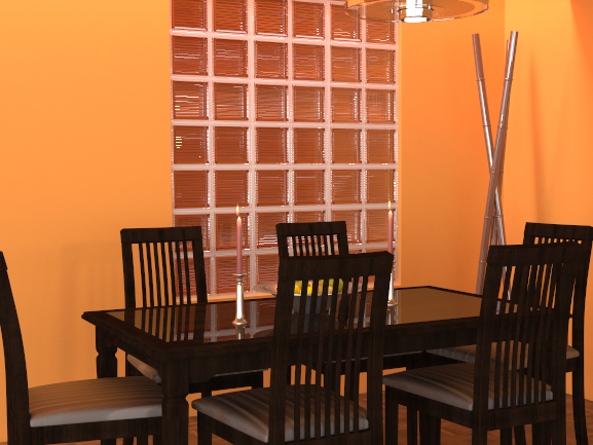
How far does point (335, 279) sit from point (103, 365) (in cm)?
93

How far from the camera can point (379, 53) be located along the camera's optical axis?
402 centimetres

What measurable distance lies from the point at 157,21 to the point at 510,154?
1.79 metres

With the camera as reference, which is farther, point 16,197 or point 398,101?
point 398,101

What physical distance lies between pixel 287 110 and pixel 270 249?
0.59 metres

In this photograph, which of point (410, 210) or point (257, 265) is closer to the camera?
point (257, 265)

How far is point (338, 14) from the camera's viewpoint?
392 centimetres

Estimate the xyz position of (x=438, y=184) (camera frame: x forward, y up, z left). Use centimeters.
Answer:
(418, 17, -65)

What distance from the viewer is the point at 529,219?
4.21m

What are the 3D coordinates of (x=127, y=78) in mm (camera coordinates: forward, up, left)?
(3482, 550, 645)

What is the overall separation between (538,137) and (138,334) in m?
2.47

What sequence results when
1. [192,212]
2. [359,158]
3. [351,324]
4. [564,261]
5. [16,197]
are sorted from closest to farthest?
[351,324]
[564,261]
[16,197]
[192,212]
[359,158]

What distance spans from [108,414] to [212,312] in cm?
51

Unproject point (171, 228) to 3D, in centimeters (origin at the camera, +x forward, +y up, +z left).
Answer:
(308, -2, 42)

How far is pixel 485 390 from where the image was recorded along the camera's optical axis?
2.29m

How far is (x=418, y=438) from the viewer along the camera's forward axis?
3.36 m

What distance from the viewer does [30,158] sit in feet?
10.9

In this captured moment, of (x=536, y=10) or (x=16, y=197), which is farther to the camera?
(x=536, y=10)

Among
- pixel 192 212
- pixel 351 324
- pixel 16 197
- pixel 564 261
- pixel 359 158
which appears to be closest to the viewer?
pixel 351 324

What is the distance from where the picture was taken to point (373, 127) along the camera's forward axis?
402cm

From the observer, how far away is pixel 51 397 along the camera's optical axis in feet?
7.55

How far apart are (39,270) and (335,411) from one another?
5.42 ft

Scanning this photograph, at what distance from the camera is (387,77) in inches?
160
